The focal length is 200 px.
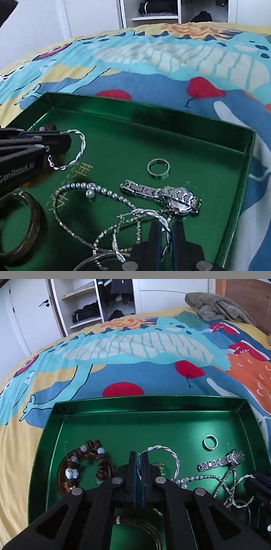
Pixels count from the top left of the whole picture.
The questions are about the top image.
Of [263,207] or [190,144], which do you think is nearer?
[263,207]

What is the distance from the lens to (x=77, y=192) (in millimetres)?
181

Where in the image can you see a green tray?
(249, 149)

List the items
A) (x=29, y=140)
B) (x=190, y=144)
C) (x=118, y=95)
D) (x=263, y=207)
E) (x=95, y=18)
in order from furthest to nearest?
(x=95, y=18)
(x=118, y=95)
(x=190, y=144)
(x=29, y=140)
(x=263, y=207)

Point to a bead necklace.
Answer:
(81, 187)

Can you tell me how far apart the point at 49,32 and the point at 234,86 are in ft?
7.902

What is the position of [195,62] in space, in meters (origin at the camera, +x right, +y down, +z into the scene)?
(0.105, -0.139, 0.346)

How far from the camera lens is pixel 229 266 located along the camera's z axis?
0.096m

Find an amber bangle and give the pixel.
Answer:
[15, 228]

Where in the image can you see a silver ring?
(158, 168)

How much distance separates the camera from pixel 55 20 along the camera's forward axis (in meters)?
2.014

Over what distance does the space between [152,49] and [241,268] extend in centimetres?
45.1

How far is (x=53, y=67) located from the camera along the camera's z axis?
52.1 cm

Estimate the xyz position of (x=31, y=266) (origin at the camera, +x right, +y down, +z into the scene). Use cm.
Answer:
(-9.6, 10.4, 13.0)

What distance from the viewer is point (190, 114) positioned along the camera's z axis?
19.3 centimetres

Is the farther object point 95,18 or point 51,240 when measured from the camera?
point 95,18

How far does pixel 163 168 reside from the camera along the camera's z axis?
0.606 ft

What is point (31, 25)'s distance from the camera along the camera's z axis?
1.738 metres

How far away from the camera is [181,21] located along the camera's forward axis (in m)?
1.232

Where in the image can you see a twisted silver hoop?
[79,154]

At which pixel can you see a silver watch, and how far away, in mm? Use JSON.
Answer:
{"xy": [170, 197], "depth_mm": 150}

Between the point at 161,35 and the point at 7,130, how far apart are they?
570mm

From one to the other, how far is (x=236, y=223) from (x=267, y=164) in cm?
6.9
